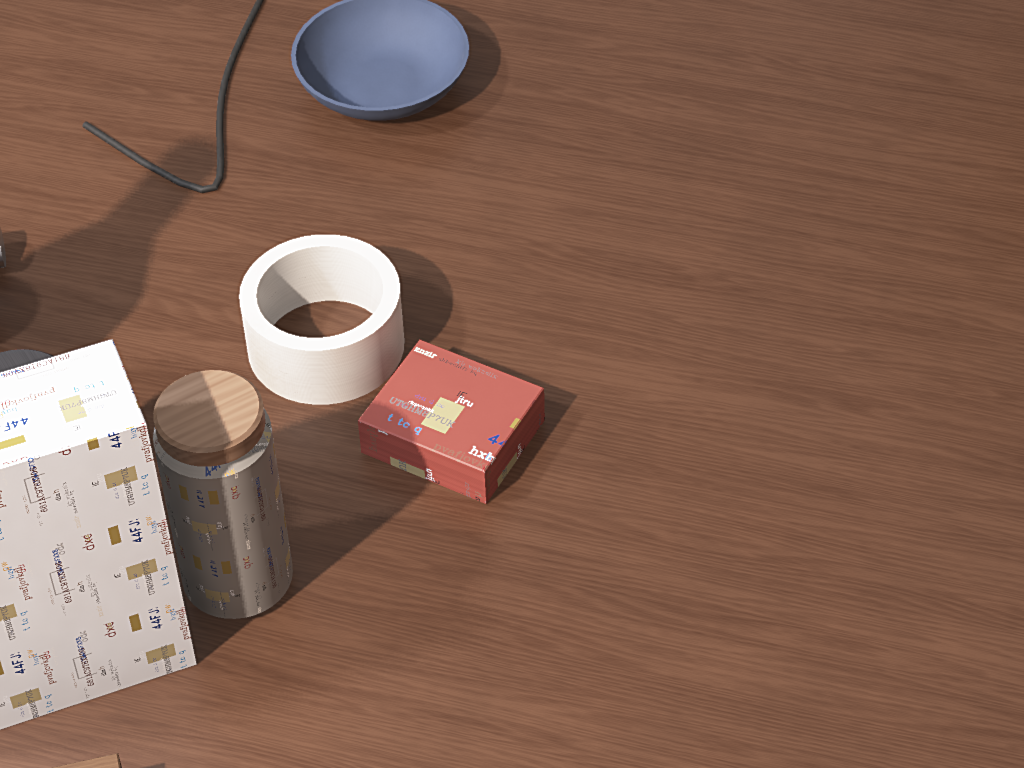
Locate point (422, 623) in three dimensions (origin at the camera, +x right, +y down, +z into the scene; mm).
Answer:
(-50, 133, 1374)

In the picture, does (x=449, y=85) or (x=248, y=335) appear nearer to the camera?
(x=248, y=335)

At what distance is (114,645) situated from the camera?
1.320 metres

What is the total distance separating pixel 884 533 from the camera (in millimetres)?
1407

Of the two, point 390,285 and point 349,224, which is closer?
point 390,285

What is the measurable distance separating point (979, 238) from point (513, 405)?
0.335m

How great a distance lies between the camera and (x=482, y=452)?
1.415 metres

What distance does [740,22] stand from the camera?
67.13 inches

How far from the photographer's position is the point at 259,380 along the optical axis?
1.497 meters

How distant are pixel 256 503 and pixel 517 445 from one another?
193 millimetres

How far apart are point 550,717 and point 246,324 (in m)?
0.311

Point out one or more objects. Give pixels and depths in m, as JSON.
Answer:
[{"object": "box", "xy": [452, 421], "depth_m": 1.431}, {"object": "bowl", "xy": [380, 57], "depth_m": 1.685}]

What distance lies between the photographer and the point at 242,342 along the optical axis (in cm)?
151.8

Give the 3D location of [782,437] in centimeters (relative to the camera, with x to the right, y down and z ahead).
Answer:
(15.9, 3.1, 145.7)

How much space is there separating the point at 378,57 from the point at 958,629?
23.10 inches

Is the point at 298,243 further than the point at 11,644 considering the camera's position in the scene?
Yes

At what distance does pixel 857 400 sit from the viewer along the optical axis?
1.474 meters

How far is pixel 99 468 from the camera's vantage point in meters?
1.217
